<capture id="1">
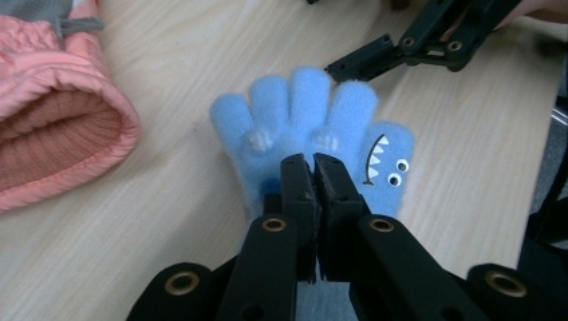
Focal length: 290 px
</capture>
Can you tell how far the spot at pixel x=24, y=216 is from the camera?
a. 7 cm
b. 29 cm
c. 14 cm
c.
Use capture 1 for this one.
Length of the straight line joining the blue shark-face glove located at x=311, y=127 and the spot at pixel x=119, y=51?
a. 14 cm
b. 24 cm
a.
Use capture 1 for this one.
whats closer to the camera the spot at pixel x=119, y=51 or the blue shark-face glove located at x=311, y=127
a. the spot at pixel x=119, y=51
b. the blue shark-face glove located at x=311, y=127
b.
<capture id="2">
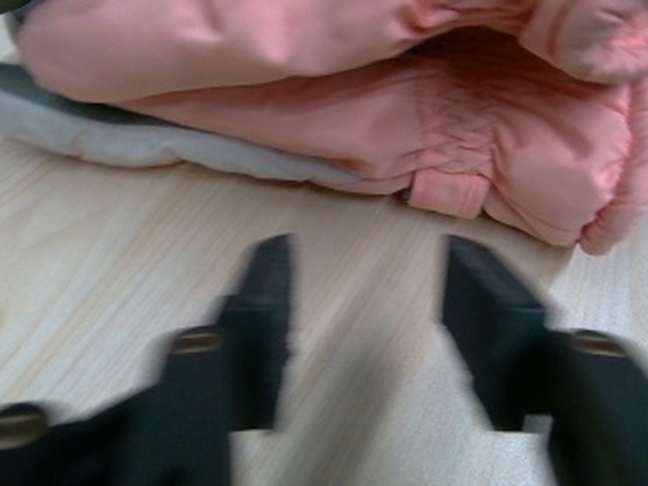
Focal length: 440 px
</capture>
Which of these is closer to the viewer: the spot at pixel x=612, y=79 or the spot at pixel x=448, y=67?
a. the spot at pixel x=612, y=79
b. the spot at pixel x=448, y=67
a.
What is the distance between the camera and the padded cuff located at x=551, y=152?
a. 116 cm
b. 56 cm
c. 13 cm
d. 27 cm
c.
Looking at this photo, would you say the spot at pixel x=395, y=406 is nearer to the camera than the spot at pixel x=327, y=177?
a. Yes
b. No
a.
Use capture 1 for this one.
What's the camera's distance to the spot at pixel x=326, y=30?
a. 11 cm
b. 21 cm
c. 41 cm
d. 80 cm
b.
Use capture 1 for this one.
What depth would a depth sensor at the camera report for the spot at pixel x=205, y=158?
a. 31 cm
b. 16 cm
b.
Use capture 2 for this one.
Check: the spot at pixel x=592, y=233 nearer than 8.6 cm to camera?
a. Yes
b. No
b.
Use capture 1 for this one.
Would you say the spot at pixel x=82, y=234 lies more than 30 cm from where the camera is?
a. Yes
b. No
b.
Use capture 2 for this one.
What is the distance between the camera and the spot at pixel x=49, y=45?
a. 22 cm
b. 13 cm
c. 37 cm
b.
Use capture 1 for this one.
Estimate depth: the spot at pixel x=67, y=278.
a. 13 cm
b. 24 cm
a.
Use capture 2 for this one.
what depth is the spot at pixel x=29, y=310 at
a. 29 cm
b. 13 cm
b.
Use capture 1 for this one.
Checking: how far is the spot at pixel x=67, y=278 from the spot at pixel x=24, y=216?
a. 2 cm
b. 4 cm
b.
